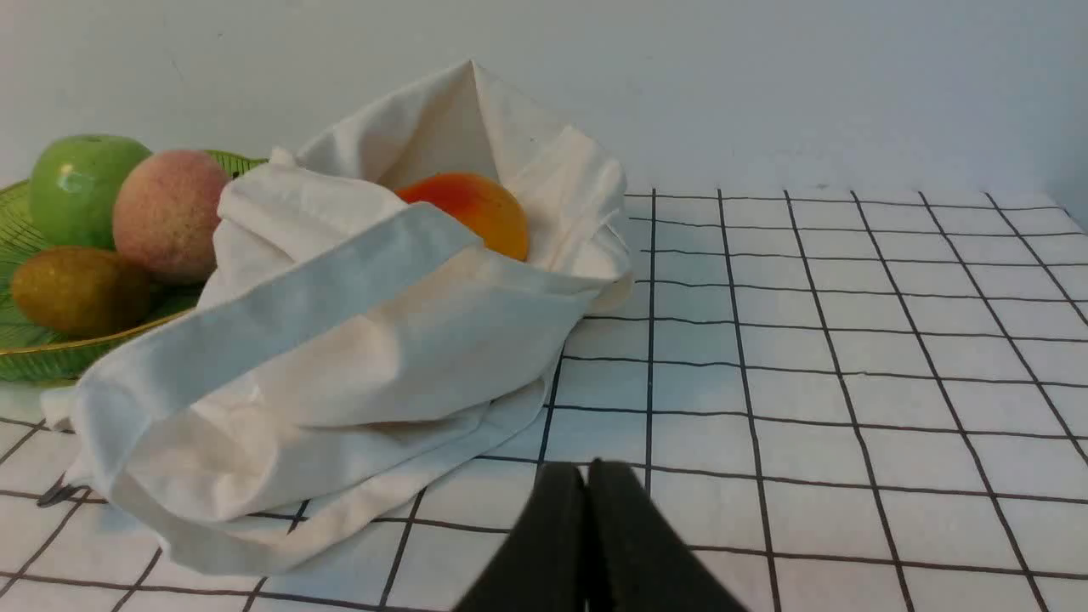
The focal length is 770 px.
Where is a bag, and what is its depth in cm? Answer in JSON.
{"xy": [339, 357], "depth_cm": 29.9}
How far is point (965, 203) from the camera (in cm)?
53.4
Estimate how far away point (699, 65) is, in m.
0.51
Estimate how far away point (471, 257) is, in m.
0.30
